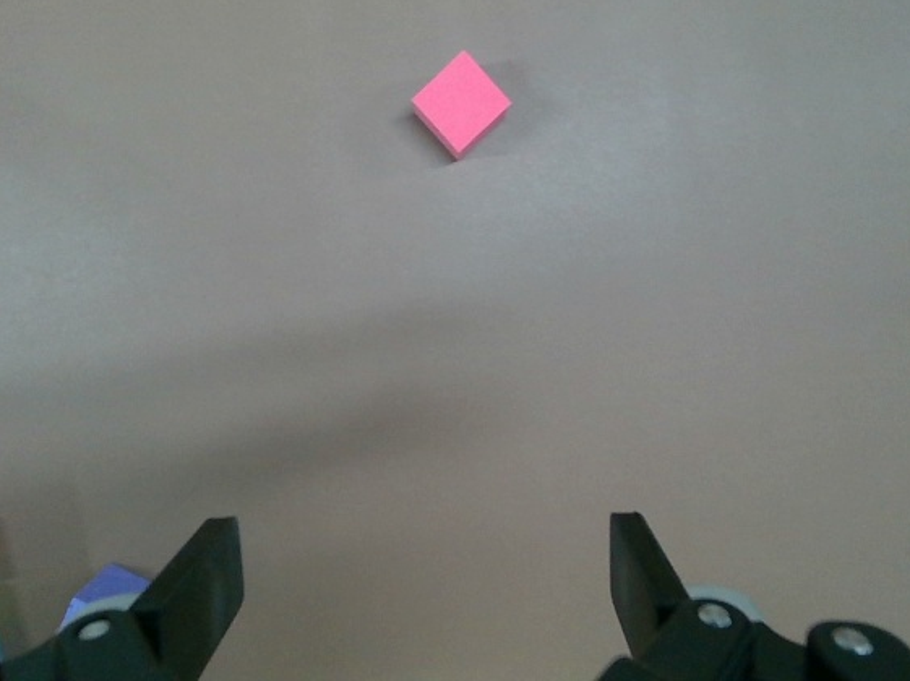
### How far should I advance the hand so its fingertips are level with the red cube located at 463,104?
34.8 centimetres.

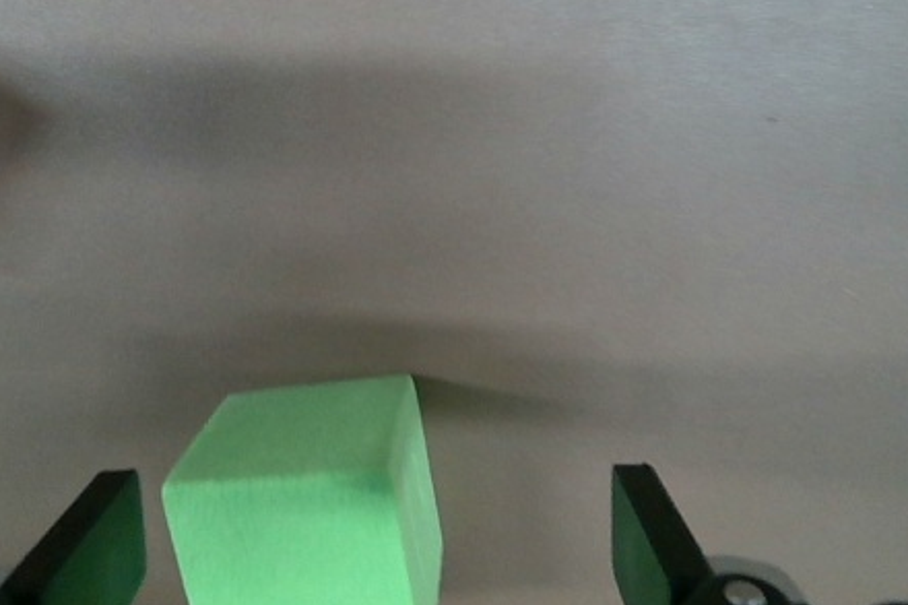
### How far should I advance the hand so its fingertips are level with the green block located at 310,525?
0.7 centimetres.

